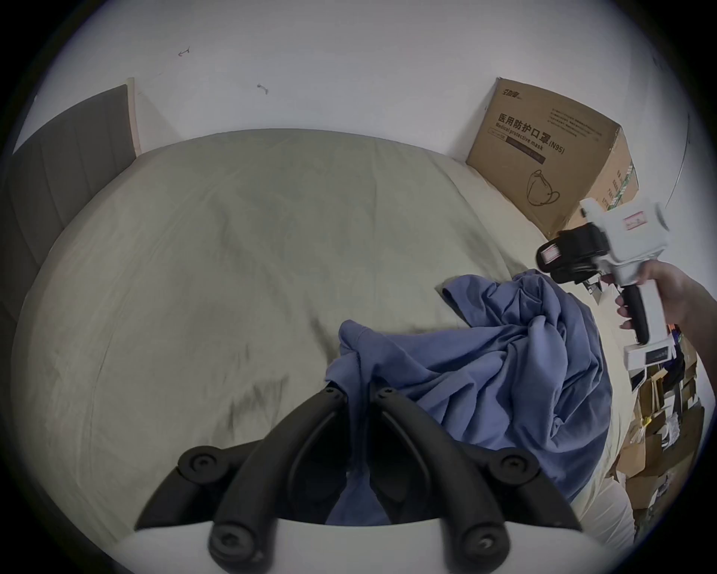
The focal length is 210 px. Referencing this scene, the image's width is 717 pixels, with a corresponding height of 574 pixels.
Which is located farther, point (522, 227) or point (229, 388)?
point (522, 227)

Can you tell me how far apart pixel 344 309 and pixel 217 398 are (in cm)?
12.8

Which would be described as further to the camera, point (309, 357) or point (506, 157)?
point (506, 157)

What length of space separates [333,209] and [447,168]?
560 millimetres

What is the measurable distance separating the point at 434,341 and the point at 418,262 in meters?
0.11

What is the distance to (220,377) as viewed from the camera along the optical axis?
0.13 m

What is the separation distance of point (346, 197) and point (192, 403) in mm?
324

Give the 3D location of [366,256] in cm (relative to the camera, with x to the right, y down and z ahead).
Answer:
(0.8, -3.5, 23.5)

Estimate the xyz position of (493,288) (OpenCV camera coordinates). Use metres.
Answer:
(0.164, 0.001, 0.225)

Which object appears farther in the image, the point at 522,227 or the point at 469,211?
the point at 522,227

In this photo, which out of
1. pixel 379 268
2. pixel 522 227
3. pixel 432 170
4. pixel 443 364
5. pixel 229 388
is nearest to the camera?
pixel 229 388

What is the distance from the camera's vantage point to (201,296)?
16.3 cm

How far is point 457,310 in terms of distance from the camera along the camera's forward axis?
0.21m

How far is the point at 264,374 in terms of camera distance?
5.42 inches

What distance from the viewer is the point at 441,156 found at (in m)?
0.74

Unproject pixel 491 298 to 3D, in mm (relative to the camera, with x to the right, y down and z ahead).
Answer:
(155, 12, 217)

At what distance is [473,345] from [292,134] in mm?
751

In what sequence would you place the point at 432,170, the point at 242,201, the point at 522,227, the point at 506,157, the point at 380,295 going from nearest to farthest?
the point at 380,295, the point at 242,201, the point at 522,227, the point at 432,170, the point at 506,157

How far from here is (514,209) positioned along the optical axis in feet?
1.84

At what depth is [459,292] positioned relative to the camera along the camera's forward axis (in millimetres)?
223

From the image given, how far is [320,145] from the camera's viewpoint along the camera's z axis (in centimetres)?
49.9

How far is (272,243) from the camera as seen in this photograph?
0.724 feet

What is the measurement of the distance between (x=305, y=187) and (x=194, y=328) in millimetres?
266
